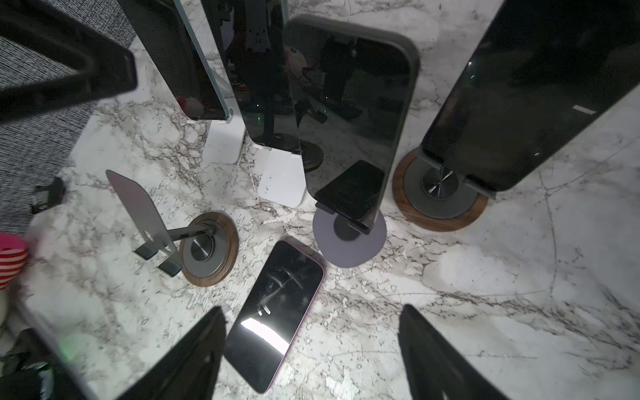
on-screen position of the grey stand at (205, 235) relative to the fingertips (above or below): above
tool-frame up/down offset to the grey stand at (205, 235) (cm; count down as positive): 9.6
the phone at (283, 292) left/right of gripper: left
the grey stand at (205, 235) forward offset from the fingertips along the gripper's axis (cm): 18.7
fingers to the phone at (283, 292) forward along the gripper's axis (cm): 12.5
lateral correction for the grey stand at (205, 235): left
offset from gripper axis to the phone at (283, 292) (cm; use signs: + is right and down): [-3.5, 12.7]
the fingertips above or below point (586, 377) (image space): above
